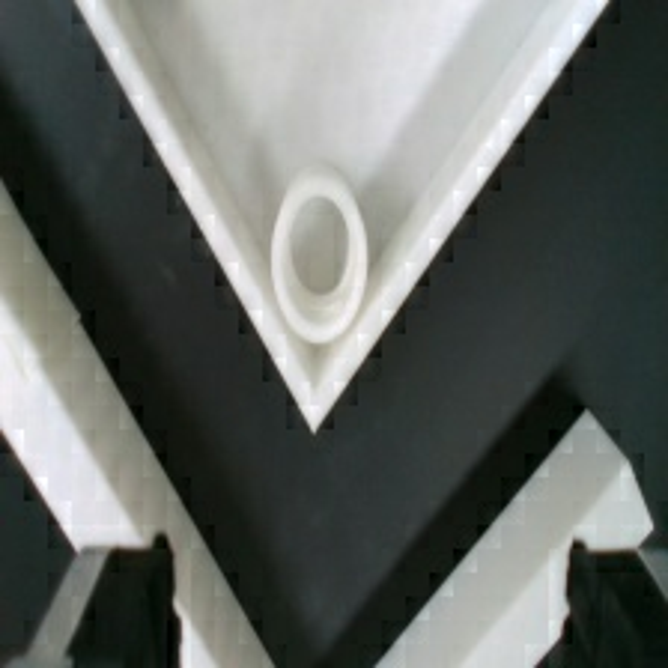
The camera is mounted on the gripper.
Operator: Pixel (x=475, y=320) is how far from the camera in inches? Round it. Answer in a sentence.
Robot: In camera coordinates, pixel (x=475, y=320) has a depth of 7 in.
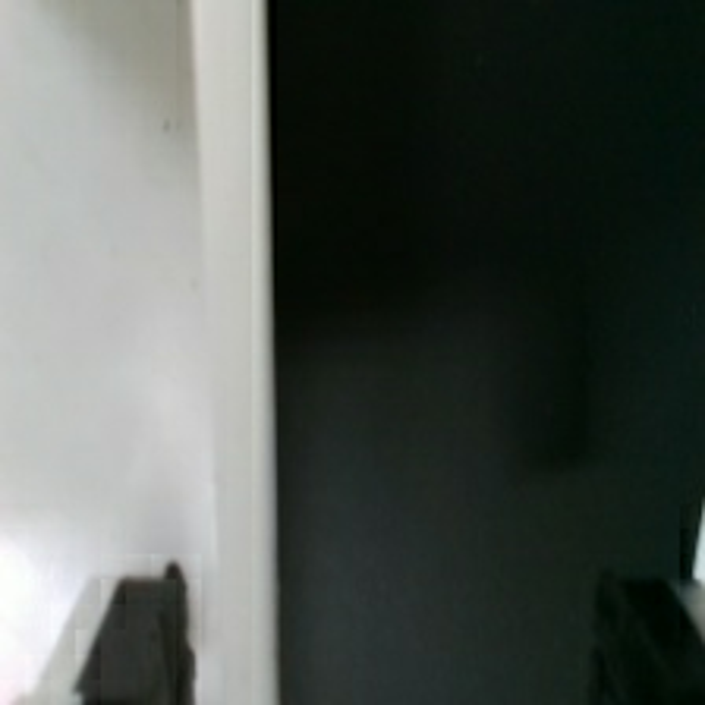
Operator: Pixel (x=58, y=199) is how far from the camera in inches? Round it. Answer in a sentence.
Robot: In camera coordinates, pixel (x=58, y=199) has a depth of 3 in.
